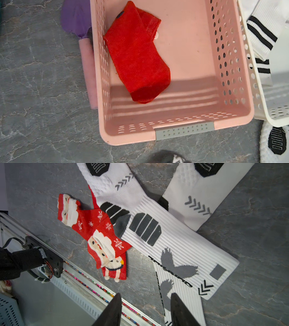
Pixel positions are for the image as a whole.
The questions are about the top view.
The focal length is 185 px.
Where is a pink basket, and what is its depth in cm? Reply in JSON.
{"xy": [183, 129], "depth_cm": 23.9}
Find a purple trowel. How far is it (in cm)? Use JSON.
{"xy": [77, 13], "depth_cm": 29.5}
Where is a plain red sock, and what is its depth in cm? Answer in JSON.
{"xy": [137, 54], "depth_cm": 29.5}
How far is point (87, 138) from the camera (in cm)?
28.9
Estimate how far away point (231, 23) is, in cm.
29.8
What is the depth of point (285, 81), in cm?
38.1
